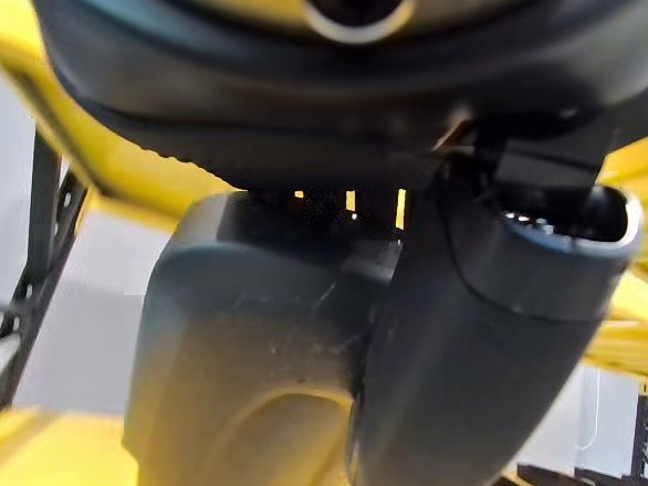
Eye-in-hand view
<question>What depth does the camera see the surface at column 246, row 379 at? Give it in m. Return JSON.</question>
<answer>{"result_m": 0.097}</answer>
<question>Which is the closer of the two, the surface at column 139, row 128 or the surface at column 175, row 458? Return JSON.</question>
<answer>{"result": "surface at column 139, row 128"}</answer>
<question>depth from camera for the surface at column 534, row 327
Give it in m. Return JSON.</question>
<answer>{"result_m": 0.063}</answer>
